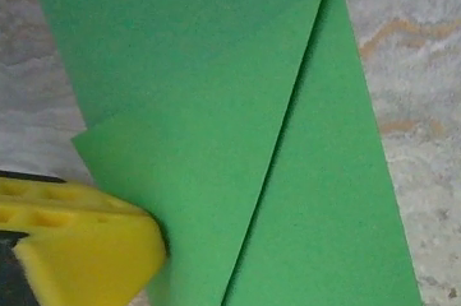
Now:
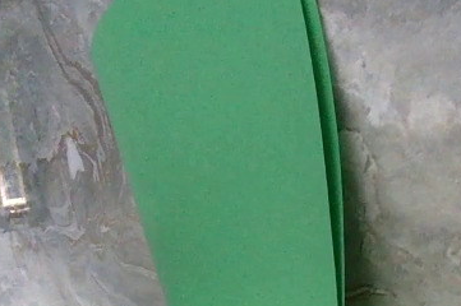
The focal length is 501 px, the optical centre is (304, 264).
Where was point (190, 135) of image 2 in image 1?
out of view
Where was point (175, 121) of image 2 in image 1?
out of view
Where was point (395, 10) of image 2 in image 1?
out of view
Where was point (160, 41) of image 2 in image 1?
out of view
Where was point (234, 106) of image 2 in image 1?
out of view
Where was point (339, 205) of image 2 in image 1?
moved
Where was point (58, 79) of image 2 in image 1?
out of view
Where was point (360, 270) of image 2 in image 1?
moved
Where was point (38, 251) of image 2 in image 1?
out of view
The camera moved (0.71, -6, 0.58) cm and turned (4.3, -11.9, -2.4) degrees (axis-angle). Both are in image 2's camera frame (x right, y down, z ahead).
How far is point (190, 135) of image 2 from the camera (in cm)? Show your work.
In image 1: out of view, so can't triangulate
Estimated depth ≈ 12.5 cm
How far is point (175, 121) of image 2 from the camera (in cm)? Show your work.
In image 1: out of view, so can't triangulate
Estimated depth ≈ 13.0 cm
